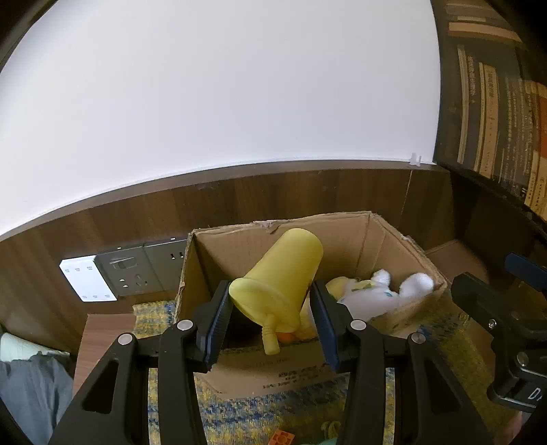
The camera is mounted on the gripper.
What's the additional depth of point <173, 212> compared with point <252, 372>? Round it.
roughly 10 centimetres
What's the additional depth of point <387, 118> compared with point <289, 280>? Round it.
roughly 17 centimetres
What's the additional depth of point <360, 129> compared with point <411, 289>? Round it.
roughly 11 centimetres
Could you tell me how far apart point <360, 129> and point <289, 280> really are? Round it.
roughly 28 centimetres
At what distance from the camera does point <134, 82> appear? Round it.
roughly 16 centimetres
Judging from the image, how far is point <411, 289> from point <252, 372>? Round it.
roughly 16 centimetres
Could you tell me how far apart point <134, 82> and point <387, 118> really are? Round it.
roughly 37 centimetres
